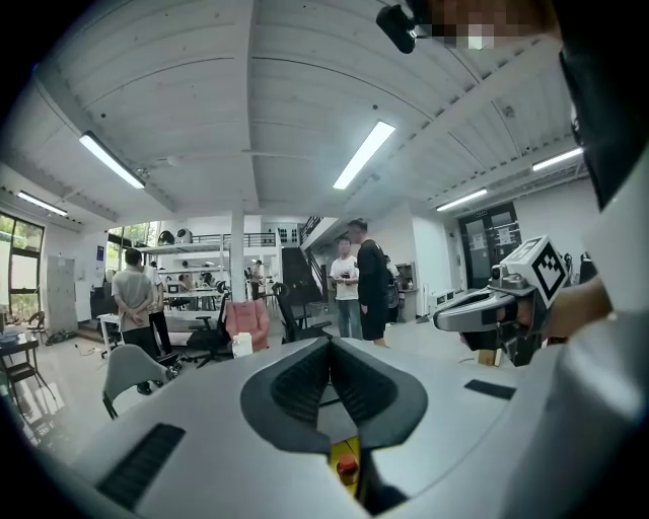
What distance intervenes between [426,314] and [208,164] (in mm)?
5025

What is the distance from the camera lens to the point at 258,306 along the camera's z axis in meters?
2.417

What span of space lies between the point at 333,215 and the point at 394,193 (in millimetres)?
1523

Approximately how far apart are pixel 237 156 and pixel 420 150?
264.8 centimetres

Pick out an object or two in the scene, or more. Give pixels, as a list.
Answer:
- bottle [347, 468]

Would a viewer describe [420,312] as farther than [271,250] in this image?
No

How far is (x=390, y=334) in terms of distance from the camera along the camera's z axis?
104.98 inches

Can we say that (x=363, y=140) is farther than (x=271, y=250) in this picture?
No

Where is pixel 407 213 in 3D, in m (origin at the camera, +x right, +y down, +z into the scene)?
(1.892, -1.144, 3.325)

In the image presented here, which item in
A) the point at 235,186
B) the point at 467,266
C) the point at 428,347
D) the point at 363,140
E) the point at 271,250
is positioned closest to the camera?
the point at 363,140

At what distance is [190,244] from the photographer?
2.144 metres

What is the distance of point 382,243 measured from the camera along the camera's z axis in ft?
13.474

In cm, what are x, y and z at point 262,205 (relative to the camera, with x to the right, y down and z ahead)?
(-141.4, -121.9, 307.1)

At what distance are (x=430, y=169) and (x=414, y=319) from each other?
10.434ft

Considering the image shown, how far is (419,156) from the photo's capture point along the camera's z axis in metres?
1.922

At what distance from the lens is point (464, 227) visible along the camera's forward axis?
3940mm

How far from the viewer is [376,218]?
4.254 metres

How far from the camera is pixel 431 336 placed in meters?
2.255
